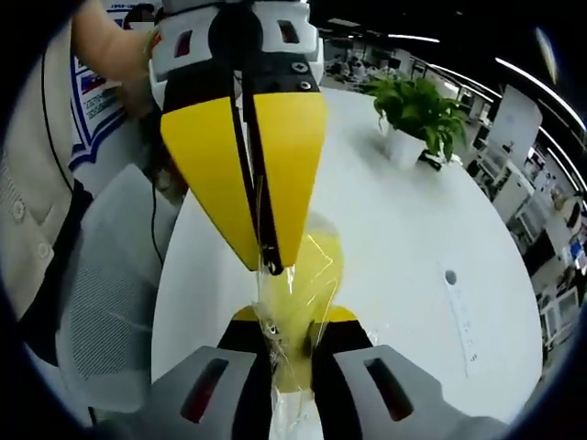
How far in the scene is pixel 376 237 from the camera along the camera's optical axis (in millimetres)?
384

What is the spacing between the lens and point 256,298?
287mm

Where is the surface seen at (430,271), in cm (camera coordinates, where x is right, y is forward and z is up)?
(29.2, 33.0, -11.8)

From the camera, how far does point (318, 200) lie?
0.44 m

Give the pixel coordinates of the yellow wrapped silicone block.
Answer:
(303, 283)

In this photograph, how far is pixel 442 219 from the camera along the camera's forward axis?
438 mm

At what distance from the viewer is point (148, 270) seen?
11.34 inches

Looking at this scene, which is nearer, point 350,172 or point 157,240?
point 157,240

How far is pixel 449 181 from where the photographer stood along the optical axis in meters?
0.58

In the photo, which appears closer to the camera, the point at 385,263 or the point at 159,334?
the point at 159,334

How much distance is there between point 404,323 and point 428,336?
0.07 meters

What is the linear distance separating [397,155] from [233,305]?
2.089 feet

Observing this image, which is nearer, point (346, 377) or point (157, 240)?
point (346, 377)

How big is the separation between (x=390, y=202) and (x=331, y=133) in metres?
0.40

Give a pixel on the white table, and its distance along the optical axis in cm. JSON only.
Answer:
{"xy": [404, 229], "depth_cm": 40.3}

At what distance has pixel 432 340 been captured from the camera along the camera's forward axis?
232 millimetres

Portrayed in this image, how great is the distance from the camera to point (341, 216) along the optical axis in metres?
0.42

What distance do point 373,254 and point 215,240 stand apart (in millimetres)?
311

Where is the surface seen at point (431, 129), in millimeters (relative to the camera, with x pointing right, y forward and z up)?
(394, 413, 252)
